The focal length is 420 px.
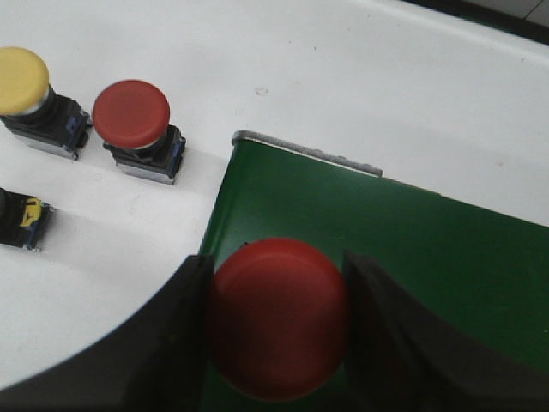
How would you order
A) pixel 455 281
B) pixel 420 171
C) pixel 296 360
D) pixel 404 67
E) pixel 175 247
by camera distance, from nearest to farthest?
pixel 296 360, pixel 455 281, pixel 175 247, pixel 420 171, pixel 404 67

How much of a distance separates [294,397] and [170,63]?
26.4 cm

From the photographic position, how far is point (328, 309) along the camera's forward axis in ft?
0.351

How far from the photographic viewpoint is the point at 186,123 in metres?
0.297

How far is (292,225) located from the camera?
212 millimetres

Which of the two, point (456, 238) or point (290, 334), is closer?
point (290, 334)

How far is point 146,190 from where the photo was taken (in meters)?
0.281

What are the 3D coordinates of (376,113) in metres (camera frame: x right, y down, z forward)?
(0.075, -0.054, 0.313)

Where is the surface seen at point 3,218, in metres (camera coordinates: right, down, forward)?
(-0.143, 0.017, 0.223)

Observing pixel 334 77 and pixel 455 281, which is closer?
pixel 455 281

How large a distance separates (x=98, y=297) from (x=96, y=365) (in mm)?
209

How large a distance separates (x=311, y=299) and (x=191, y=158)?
0.201 metres

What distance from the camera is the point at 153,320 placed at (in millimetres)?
84

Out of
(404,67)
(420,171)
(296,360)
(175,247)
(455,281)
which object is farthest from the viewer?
(404,67)

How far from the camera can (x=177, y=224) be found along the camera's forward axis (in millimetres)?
276

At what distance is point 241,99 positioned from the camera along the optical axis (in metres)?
0.306

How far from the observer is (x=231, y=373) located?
104 millimetres

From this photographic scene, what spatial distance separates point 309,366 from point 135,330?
45mm

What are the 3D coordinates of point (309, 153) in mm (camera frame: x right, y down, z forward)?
(18, -18, 222)

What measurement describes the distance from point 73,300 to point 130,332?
205 mm

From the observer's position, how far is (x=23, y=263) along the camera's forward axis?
260 mm

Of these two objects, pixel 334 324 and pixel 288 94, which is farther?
pixel 288 94

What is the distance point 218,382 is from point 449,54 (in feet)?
0.961
